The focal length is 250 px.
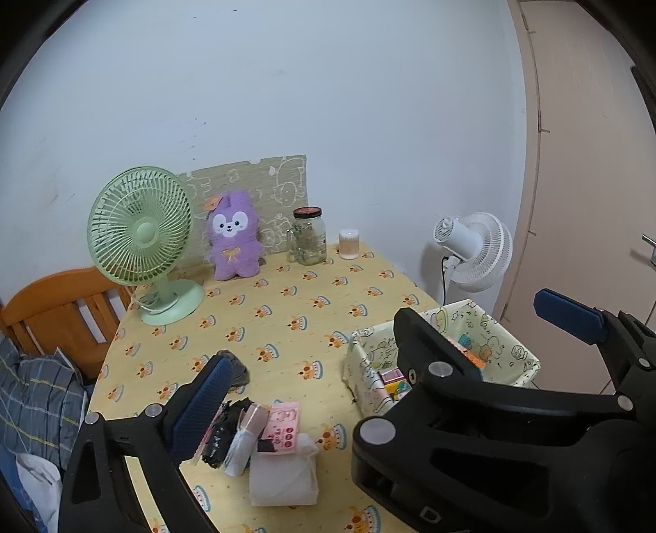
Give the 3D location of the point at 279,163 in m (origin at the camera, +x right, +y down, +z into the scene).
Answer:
(-0.138, -0.329, 0.610)

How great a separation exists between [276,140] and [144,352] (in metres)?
0.591

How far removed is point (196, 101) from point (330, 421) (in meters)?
0.741

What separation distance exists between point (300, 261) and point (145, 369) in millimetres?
459

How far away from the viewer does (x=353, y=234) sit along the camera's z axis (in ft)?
2.156

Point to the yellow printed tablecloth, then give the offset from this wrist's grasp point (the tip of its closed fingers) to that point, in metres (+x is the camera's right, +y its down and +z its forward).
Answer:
(287,312), offset (-0.084, 0.015, 0.356)

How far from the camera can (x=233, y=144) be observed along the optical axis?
0.541 meters

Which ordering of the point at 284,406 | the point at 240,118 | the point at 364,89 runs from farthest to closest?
the point at 364,89 → the point at 240,118 → the point at 284,406

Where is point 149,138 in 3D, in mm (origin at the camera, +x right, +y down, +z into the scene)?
(-469, -382, 439)

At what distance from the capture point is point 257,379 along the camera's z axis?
34.7 centimetres

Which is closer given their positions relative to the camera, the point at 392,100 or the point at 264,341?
the point at 264,341

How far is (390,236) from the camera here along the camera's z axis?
2.760 feet

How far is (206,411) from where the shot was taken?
82 millimetres

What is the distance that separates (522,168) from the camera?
892mm

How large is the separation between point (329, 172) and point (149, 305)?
0.582m

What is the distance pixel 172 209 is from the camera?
1.218 ft

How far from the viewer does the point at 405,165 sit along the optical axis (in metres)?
0.727

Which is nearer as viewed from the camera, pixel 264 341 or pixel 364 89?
pixel 264 341
